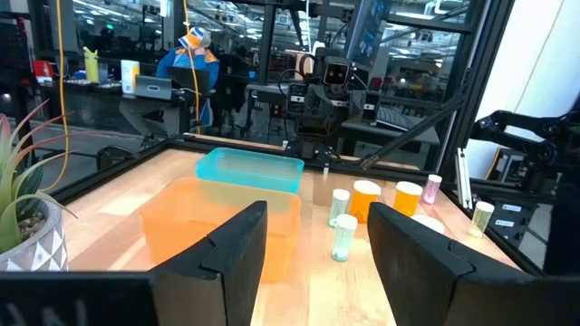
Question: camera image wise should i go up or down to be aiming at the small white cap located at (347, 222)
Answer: down

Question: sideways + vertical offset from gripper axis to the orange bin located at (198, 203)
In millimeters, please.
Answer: 156 mm to the left and 152 mm down

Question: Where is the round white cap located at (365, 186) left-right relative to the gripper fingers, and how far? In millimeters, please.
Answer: 116 mm to the right

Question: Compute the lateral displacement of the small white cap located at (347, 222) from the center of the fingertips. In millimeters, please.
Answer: 63 mm to the right

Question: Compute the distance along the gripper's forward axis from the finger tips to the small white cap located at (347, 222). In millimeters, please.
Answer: 250 mm

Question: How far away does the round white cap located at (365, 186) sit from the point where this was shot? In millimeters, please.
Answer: 513 mm

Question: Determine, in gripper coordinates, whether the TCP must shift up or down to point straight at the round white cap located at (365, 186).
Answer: down

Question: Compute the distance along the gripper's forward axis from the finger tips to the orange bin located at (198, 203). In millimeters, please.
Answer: 306 mm

